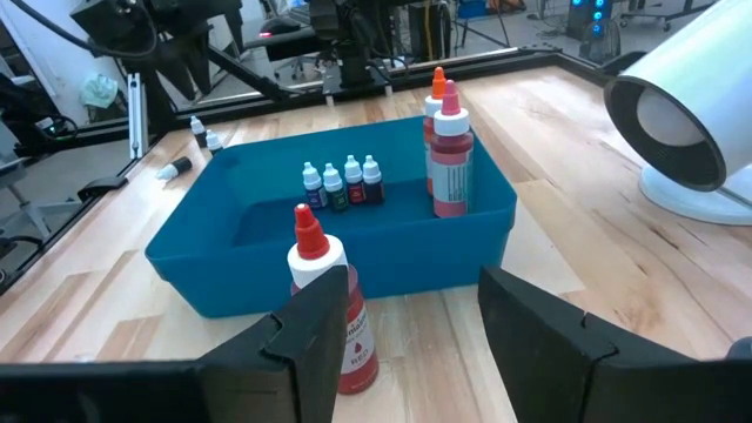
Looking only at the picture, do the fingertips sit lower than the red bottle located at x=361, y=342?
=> No.
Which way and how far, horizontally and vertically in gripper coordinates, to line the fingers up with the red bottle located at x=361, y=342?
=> Move 2 cm left and 8 cm down.
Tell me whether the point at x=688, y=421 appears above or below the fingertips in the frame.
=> In the frame, the point at x=688, y=421 is below the fingertips.
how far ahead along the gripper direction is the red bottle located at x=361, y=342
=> Around 7 cm to go.
